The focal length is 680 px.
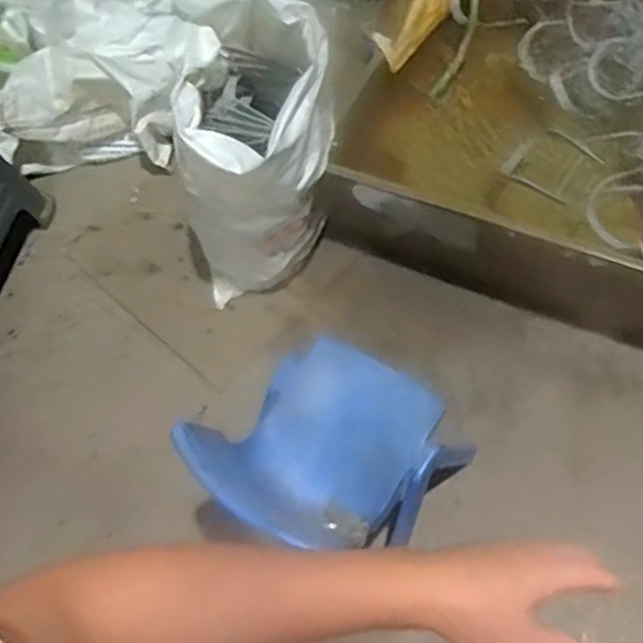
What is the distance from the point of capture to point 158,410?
1525mm

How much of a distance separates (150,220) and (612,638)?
1.380 metres

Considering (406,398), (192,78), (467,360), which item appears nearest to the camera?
(406,398)

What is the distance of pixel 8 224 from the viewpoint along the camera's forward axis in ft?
5.435

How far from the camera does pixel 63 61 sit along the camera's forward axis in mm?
1653

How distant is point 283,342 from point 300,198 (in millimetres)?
402

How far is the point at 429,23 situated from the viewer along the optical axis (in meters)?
1.577

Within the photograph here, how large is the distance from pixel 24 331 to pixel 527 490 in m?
1.183

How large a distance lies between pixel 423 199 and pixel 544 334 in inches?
14.98

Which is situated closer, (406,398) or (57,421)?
(406,398)

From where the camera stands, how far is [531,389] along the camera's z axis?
1374 mm

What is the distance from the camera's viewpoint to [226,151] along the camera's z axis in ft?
3.854

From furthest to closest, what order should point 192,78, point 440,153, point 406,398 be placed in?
point 440,153
point 192,78
point 406,398

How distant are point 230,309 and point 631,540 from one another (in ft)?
3.232

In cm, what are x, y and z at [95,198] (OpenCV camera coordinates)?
(-57.1, -31.7, 179.9)

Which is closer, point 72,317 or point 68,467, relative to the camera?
point 68,467

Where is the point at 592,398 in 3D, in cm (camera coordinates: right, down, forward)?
(53.8, 15.3, 131.1)

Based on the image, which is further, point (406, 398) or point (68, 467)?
point (68, 467)

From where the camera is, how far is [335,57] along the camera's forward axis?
200.2 centimetres

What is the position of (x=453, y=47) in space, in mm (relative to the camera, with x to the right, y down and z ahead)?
(325, -672, 1608)

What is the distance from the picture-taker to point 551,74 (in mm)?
1495

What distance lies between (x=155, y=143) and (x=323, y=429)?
0.931 m

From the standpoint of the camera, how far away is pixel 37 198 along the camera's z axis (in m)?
1.719
